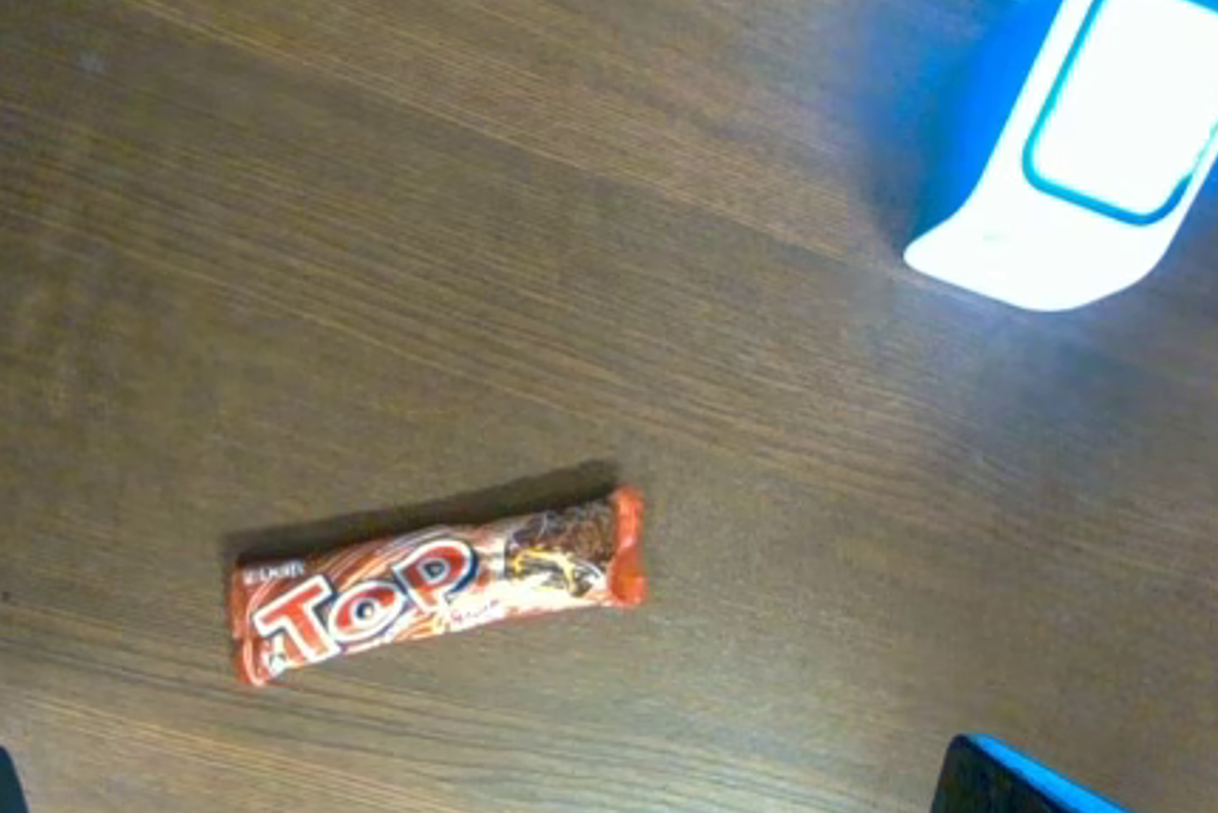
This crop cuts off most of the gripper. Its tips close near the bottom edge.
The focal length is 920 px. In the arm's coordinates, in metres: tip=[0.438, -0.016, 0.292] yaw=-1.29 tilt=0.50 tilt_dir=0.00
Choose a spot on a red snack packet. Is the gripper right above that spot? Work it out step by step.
Red snack packet: pixel (417, 584)
Spot straight below the gripper: (378, 567)
Offset right in the picture ≈ 0.016 m
Offset up in the picture ≈ -0.008 m
Picture right, in the arm's axes = (cos(yaw), sin(yaw)) = (cos(-1.29), sin(-1.29)) = (0.277, -0.961)
Picture up, in the arm's axes = (-sin(yaw), cos(yaw)) = (0.961, 0.277)
Move = offset right * picture right + offset up * picture up = 0.016 * (0.277, -0.961) + (-0.008) * (0.961, 0.277) = (-0.003, -0.018) m
Goal = tip + move = (0.438, -0.016) + (-0.003, -0.018) = (0.435, -0.034) m
Length of the move = sqrt((-0.003)^2 + (-0.018)^2) = 0.018 m
Lined up (within 0.02 m)? 0.018 < 0.02, so yes
